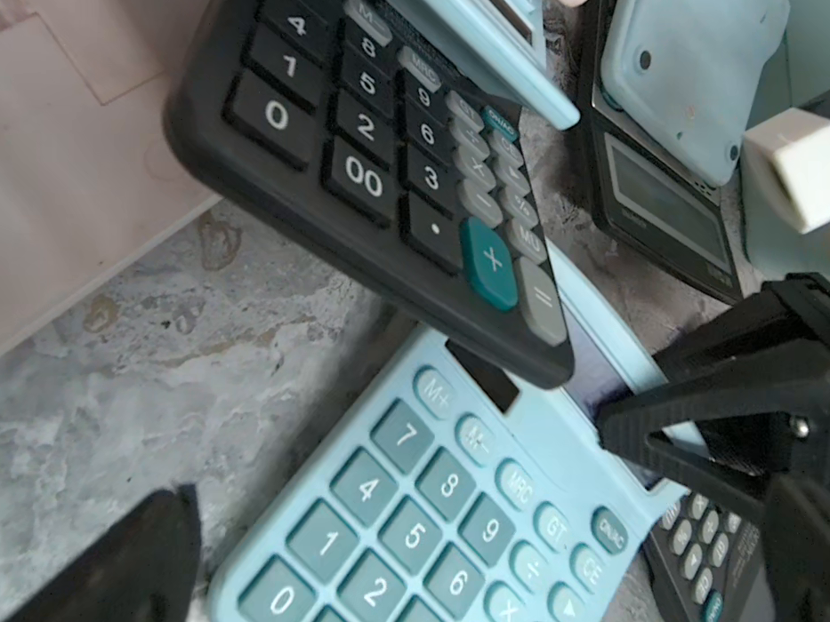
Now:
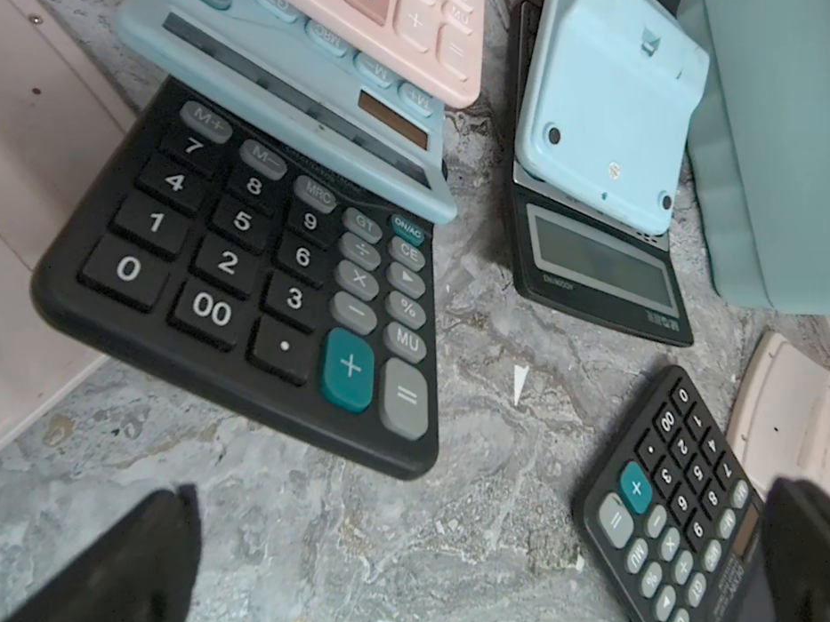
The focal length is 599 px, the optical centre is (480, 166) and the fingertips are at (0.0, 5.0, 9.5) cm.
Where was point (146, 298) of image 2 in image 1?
[302, 152]
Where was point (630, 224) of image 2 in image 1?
[695, 171]
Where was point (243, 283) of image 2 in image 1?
[383, 153]
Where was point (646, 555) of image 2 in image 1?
[679, 513]
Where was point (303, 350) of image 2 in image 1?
[450, 237]
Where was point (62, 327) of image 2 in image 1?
[202, 174]
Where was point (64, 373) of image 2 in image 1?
[131, 240]
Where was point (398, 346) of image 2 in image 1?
[523, 245]
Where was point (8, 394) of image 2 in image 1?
[61, 259]
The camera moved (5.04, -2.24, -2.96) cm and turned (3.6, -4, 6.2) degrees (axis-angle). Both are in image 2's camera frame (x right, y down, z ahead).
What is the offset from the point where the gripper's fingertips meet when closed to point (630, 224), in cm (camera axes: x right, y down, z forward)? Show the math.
Match in image 1: (695, 171)
Lens distortion: small
Corrected for the turn = (695, 171) rotated by (-3.6, 4, -6.2) degrees = (745, 183)
Parallax in x = 745 - 630 = 115 px
Pixels from centre = 745 - 480 = 265 px
Depth = (focal length * move right - pixels from centre * move ahead) / parallax = (599 * 5.04 - 265 * (-2.96)) / 115 = (3018.96 - (-784.4)) / 115 = 3803.36 / 115 = 33.1 cm
Right of the camera ≈ 8.3 cm
Down from the camera ≈ 3.0 cm
From the fingertips = (right, down, depth) - fingertips = (8.3, 3.0, 33.1) - (0.0, 5.0, 9.5) = (8.3, -2.0, 23.6) cm
Between the fingers? no
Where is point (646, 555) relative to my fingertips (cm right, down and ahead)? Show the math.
Match in image 1: (679, 513)
Lens distortion: small
Corrected for the turn = (679, 513) rotated by (-3.6, 4, -6.2) degrees = (777, 548)
Parallax in x = 777 - 646 = 131 px
Pixels from centre = 777 - 480 = 297 px
Depth = (focal length * move right - pixels from centre * move ahead) / parallax = (599 * 5.04 - 297 * (-2.96)) / 131 = (3018.96 - (-879.12)) / 131 = 3898.08 / 131 = 29.8 cm
Right of the camera ≈ 8.3 cm
Down from the camera ≈ 18.2 cm
From the fingertips = (right, down, depth) - fingertips = (8.3, 18.2, 29.8) - (0.0, 5.0, 9.5) = (8.3, 13.2, 20.3) cm
Between the fingers? no
